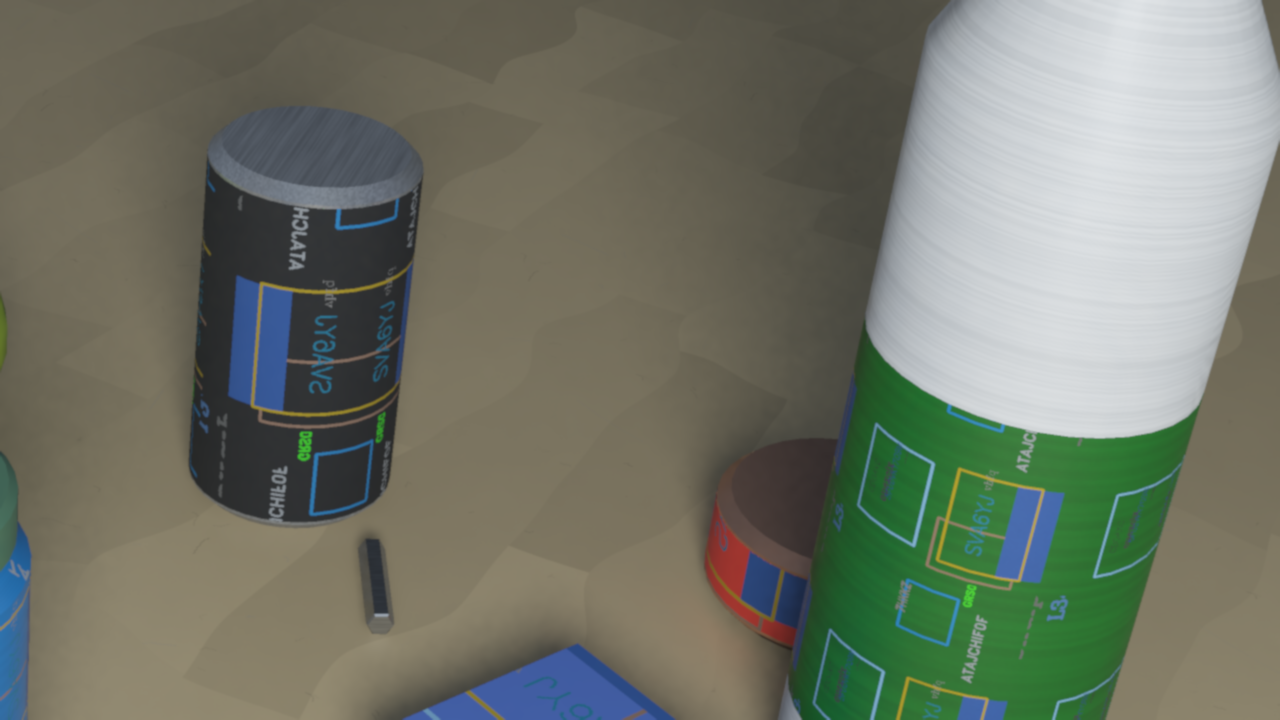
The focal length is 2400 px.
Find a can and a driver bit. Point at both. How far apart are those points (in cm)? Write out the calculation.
Can: at (302, 313), depth: about 72.8 cm
Driver bit: at (375, 586), depth: about 73.7 cm
Offset across the image: about 8.6 cm
Depth offset = 73.7 - 72.8 = 0.9 cm
Total distance = sqrt(offset across the image^2 + depth offset^2) = sqrt(8.6^2 + 0.9^2) = 8.6 cm
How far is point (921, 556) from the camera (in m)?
0.604
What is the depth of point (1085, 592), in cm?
60.5
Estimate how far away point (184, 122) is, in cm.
102.2
